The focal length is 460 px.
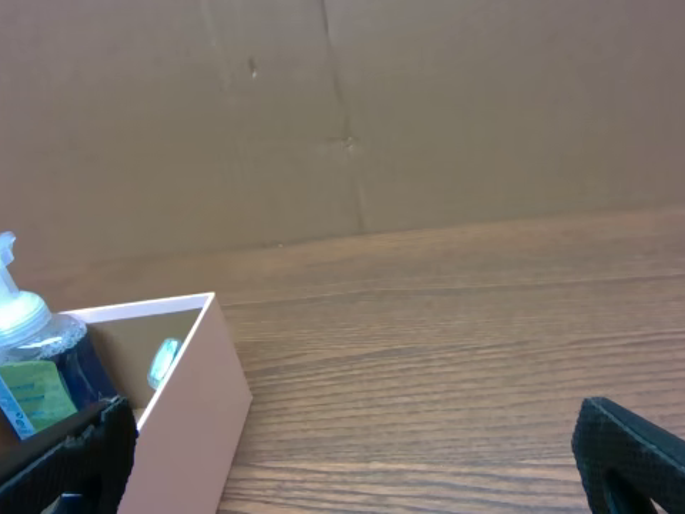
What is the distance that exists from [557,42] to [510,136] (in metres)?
0.111

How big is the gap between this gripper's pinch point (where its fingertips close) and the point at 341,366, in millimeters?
312

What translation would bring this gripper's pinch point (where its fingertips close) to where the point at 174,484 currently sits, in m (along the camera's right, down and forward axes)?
(-0.091, 0.087, 0.153)

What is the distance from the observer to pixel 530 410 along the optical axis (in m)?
0.319

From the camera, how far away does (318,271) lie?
1.863 feet

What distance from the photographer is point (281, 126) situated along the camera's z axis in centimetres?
59.2

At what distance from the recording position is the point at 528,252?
51.7 centimetres

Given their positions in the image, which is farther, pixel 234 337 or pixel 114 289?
pixel 114 289

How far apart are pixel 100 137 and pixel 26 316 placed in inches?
15.42

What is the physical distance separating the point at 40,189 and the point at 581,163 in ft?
2.453

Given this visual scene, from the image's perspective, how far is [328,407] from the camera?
0.358m

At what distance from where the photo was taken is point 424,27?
51.8cm

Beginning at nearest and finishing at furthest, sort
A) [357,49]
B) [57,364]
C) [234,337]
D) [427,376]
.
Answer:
1. [57,364]
2. [427,376]
3. [234,337]
4. [357,49]

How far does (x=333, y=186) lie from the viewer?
619mm

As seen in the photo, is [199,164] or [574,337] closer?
[574,337]

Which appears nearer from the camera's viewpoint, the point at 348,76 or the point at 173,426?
the point at 173,426

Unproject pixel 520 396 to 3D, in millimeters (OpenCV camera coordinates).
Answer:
(129, 101, 332)

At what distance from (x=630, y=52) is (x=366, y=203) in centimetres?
34.6

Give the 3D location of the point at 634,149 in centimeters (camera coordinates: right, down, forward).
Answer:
(34.9, -12.9, 54.4)

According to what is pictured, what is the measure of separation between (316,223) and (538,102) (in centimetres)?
31.9

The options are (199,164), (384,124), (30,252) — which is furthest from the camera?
(30,252)

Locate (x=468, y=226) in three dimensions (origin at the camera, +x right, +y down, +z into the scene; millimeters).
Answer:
(167, -41, 609)

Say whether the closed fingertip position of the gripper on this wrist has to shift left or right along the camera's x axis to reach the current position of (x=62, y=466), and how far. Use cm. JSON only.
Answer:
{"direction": "left", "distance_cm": 4.6}

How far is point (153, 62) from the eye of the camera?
22.70 inches

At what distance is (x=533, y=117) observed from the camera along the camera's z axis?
0.544 m

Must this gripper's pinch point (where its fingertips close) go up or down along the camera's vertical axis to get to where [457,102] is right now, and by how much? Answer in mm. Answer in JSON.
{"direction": "up", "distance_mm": 219}

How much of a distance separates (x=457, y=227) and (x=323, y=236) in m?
0.184
